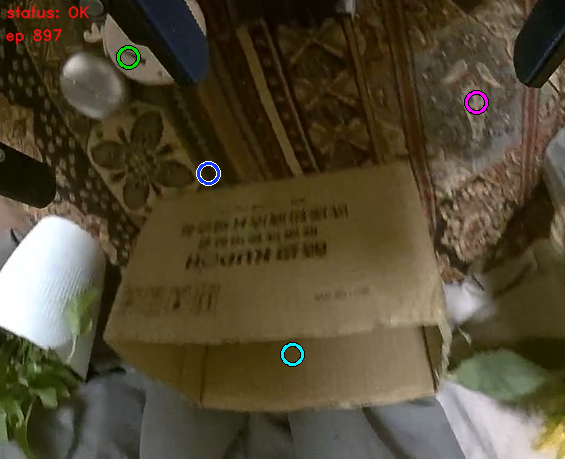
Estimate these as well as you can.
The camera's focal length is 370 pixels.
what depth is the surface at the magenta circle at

Around 23.6 centimeters.

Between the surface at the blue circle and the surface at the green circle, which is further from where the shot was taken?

I think the surface at the blue circle.

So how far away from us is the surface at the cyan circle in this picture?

Roughly 34.3 centimeters from the viewpoint.

